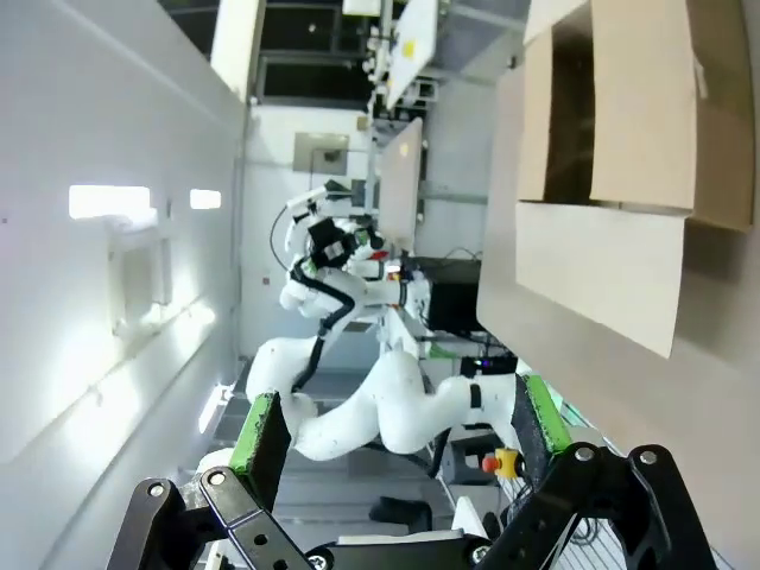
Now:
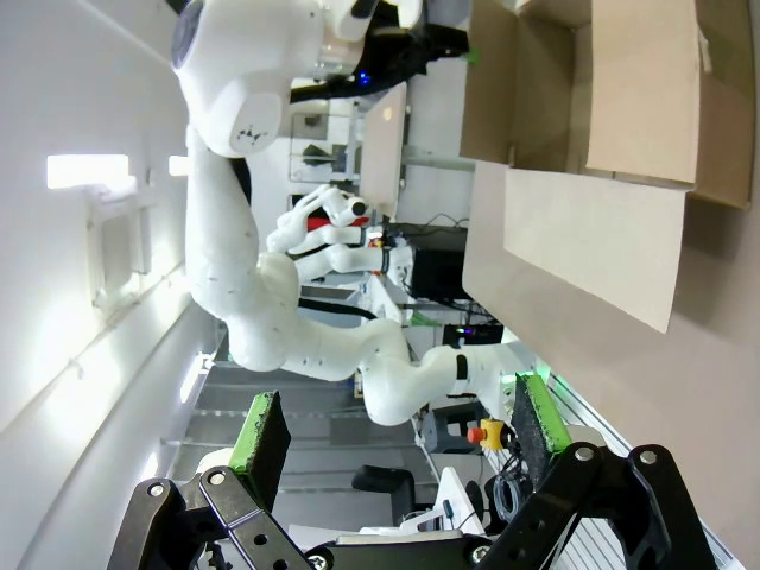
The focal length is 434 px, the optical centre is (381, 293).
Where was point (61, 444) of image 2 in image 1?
[79, 467]
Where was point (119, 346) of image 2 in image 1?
[138, 375]
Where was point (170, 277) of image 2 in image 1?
[190, 308]
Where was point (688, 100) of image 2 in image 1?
[684, 127]
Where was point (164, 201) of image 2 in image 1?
[185, 233]
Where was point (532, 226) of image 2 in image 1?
[542, 257]
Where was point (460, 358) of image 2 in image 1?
[473, 387]
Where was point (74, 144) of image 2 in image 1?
[95, 174]
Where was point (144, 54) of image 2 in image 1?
[164, 86]
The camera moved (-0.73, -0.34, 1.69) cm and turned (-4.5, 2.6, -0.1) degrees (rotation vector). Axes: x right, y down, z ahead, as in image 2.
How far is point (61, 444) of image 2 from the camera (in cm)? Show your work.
Match in image 1: (79, 467)
Lens distortion: too large to triangulate
Estimated depth ≈ 180.3 cm
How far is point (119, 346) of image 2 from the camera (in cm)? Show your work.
Match in image 1: (138, 375)
Lens distortion: too large to triangulate
Estimated depth ≈ 264.6 cm
